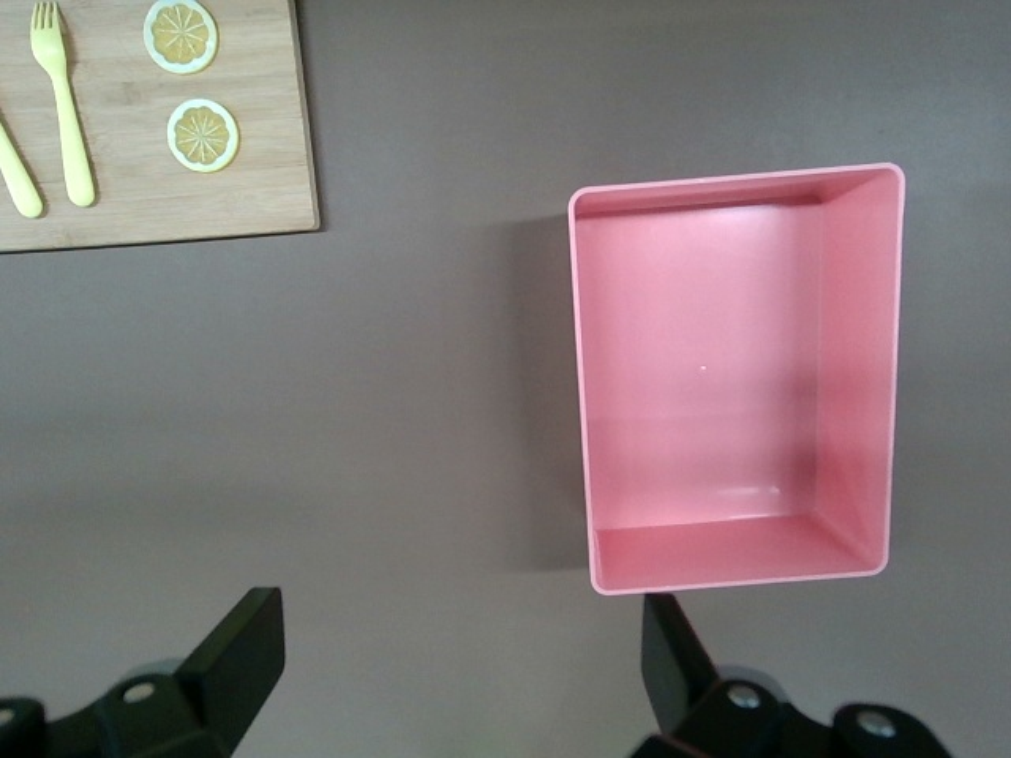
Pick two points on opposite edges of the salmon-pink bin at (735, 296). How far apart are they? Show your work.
True span ≈ 25.1 cm
Edge pixels: (580, 389), (896, 370)
Span in the image = sqrt((896 - 580)^2 + (389 - 370)^2) = 317 px
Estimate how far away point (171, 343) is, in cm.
56.0
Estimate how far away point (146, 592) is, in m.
0.611
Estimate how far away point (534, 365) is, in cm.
56.1
